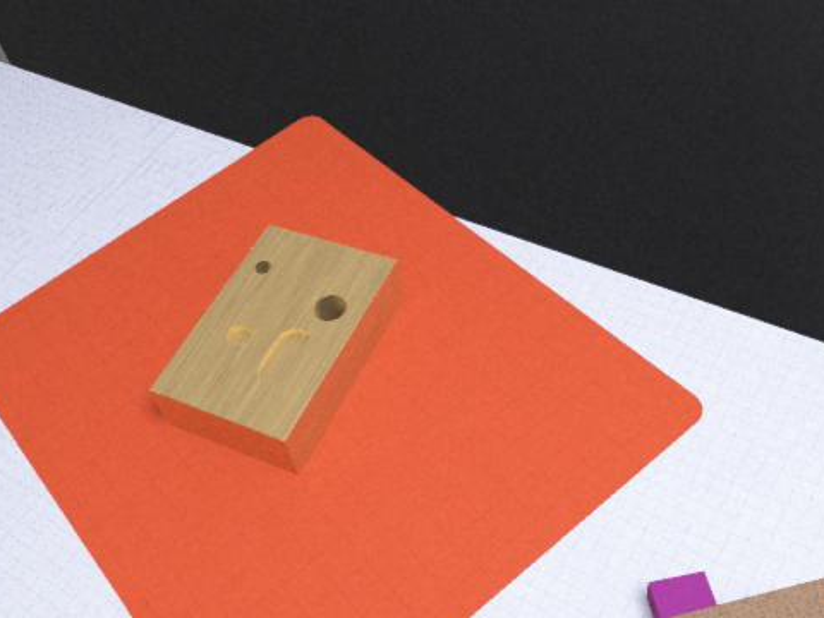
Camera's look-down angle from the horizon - 50 degrees
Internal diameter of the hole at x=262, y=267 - 14 millimeters
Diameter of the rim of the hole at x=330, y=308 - 26 millimeters
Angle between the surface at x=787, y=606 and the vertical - 81 degrees
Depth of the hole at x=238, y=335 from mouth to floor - 7 millimeters
